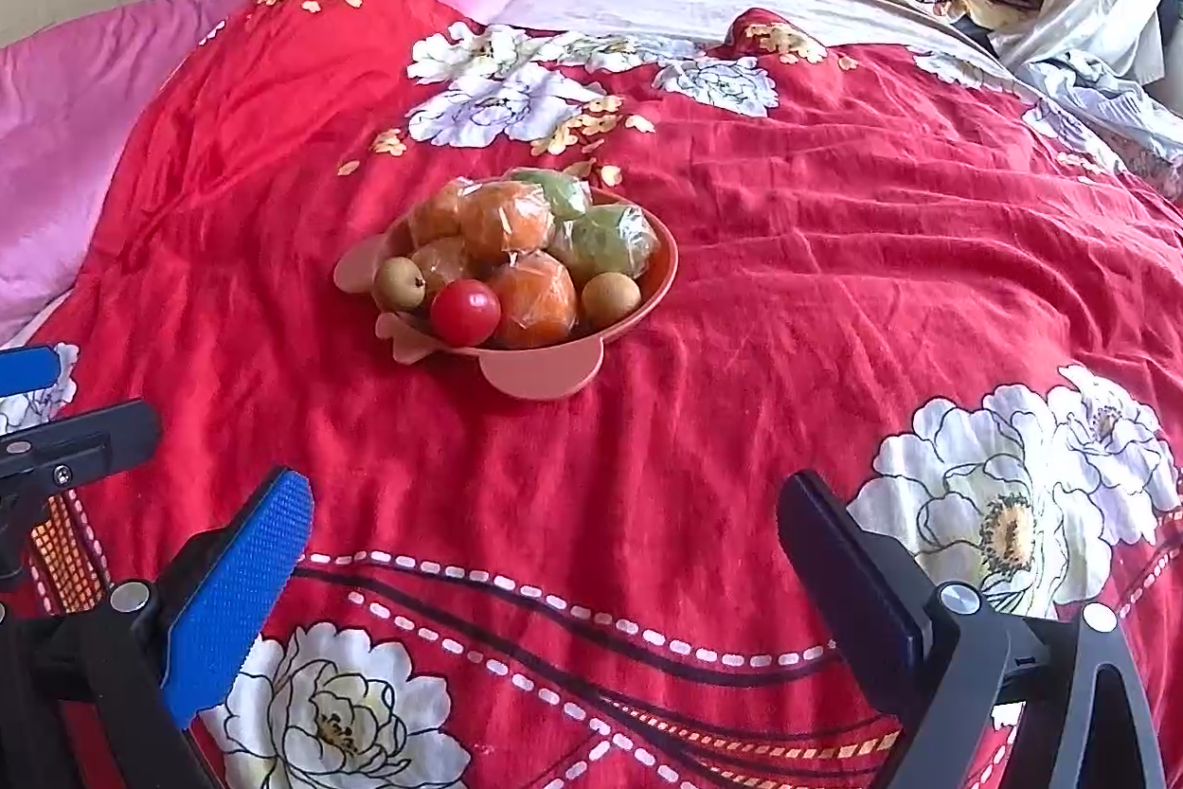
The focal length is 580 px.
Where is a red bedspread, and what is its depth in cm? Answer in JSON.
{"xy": [542, 675], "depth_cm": 14.8}
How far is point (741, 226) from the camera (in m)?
0.289
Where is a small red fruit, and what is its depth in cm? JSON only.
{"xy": [463, 312], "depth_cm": 22.7}
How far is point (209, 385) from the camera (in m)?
0.247
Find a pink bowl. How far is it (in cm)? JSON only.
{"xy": [558, 371], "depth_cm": 21.6}
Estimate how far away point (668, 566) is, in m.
0.167
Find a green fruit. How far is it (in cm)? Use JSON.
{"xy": [568, 196], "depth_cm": 28.7}
